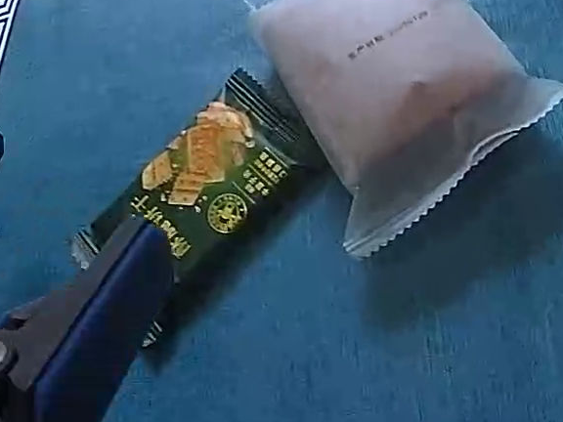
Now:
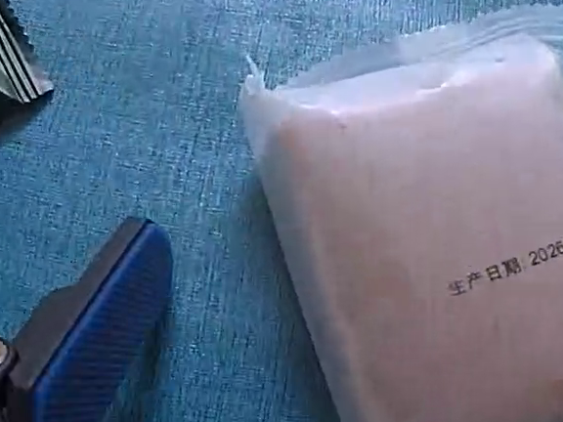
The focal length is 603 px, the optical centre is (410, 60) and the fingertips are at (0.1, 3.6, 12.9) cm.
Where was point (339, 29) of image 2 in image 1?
out of view
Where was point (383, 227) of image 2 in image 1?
[316, 44]
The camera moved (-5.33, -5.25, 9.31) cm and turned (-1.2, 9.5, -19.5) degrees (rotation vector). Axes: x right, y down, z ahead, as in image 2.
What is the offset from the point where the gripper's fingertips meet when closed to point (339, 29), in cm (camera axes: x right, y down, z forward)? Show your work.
Match in image 1: out of view, so can't triangulate
Depth ≈ 14.9 cm
Right of the camera = (x − centre x) × depth ÷ focal length = (339 − 410) × 14.9 ÷ 603 = -1.8 cm
Down from the camera = (y − centre y) × depth ÷ focal length = (29 − 60) × 14.9 ÷ 603 = -0.8 cm
From the fingertips = (right, down, depth) − fingertips = (-1.8, -0.8, 14.9) − (0.1, 3.6, 12.9) = (-1.9, -4.4, 2.0) cm
Between the fingers? no
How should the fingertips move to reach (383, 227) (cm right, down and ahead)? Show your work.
Match in image 1: (316, 44)
Lens distortion: small
With the camera's turn undone = (316, 44) rotated by (1.2, -9.5, 19.5) degrees = (225, -18)
Parallax in y = -18 − 227 = -245 px
Pixels from centre = -18 − 60 = -78 px
Depth = (focal length × move down − pixels from centre × move ahead) ÷ parallax = (603 × (-5.25) − (-78) × 9.31) ÷ (-245) = (-3165.75 − (-726.18)) ÷ (-245) = -2439.57 ÷ (-245) = 10.0 cm
Right of the camera = (x − centre x) × depth ÷ focal length = (383 − 410) × 10.0 ÷ 603 = -0.4 cm
Down from the camera = (y − centre y) × depth ÷ focal length = (227 − 60) × 10.0 ÷ 603 = 2.8 cm
From the fingertips = (right, down, depth) − fingertips = (-0.4, 2.8, 10.0) − (0.1, 3.6, 12.9) = (-0.5, -0.8, -2.9) cm
Between the fingers? maybe
